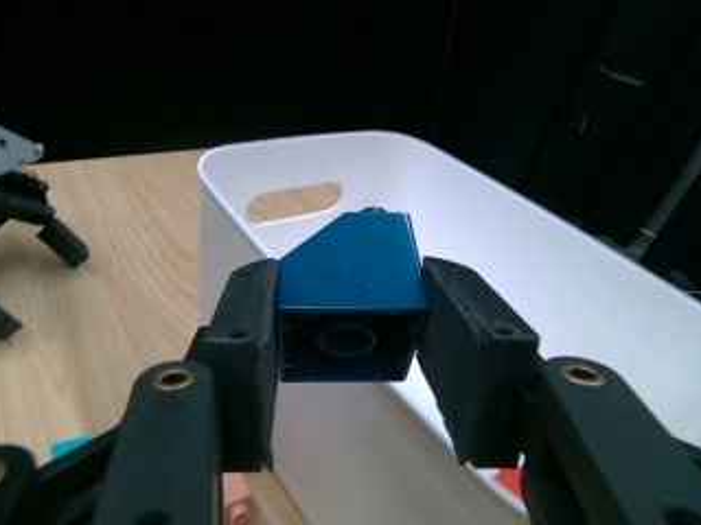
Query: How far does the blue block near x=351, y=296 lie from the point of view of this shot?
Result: Around 9.7 cm.
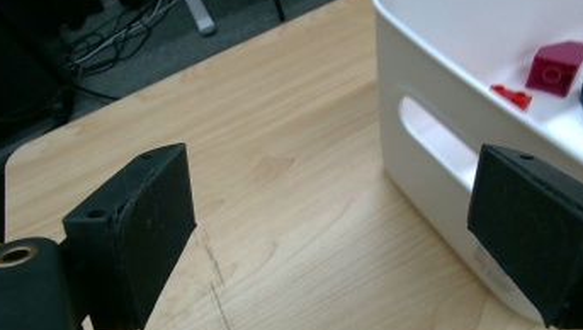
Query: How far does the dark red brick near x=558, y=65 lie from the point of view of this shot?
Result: Around 27.6 cm.
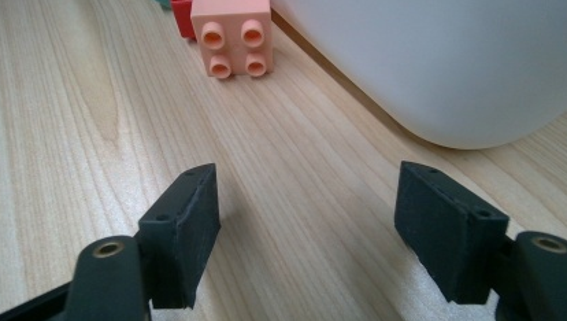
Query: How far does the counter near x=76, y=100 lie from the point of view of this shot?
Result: Around 13.5 cm.
